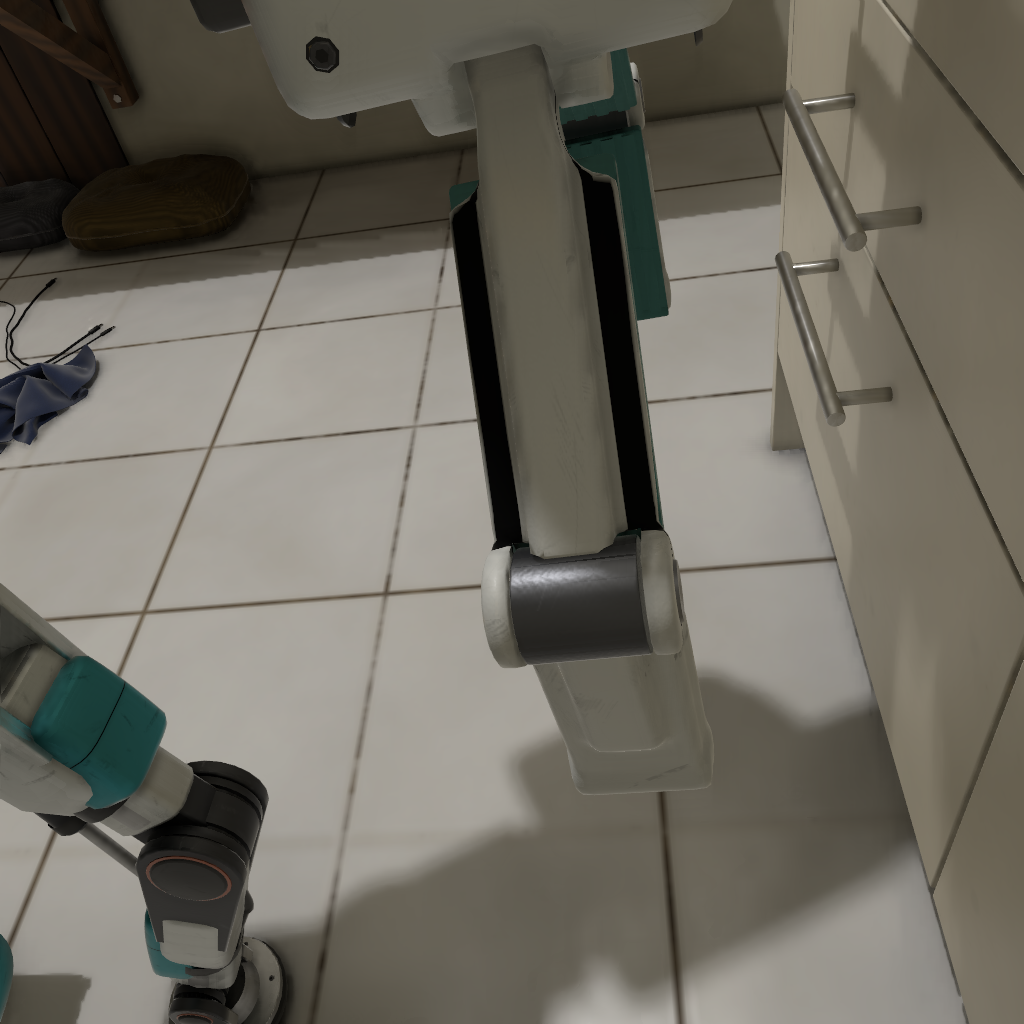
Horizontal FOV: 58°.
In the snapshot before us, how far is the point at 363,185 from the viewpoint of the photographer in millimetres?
1866

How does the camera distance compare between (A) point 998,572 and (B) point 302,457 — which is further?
(B) point 302,457

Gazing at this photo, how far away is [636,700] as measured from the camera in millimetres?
139

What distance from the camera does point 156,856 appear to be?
55.0cm

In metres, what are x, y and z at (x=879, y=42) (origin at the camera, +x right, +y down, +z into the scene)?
(0.219, -0.280, 0.548)

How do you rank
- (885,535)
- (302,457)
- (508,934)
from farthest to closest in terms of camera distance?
(302,457) > (508,934) > (885,535)

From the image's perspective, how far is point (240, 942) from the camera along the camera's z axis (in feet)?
2.215

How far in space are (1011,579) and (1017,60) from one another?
220mm

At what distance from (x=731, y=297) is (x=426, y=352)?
46.7 centimetres

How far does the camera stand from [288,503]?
120.8 cm

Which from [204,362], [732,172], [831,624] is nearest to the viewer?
[831,624]

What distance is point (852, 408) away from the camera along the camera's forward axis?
69.7 centimetres

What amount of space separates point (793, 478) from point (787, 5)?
3.599 ft

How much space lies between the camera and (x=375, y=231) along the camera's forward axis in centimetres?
171.5

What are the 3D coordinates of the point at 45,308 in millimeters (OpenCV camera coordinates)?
(-869, -379, 1711)

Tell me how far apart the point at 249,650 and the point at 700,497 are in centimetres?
55.3

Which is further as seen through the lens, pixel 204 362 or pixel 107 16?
pixel 107 16

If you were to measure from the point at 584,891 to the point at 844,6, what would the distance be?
706mm

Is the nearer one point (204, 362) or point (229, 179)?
point (204, 362)

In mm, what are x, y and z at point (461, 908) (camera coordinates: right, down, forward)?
(-44, 343, 794)

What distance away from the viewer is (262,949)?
77.5 cm

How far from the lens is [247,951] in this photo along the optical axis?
753 millimetres

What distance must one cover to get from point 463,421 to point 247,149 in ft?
3.410
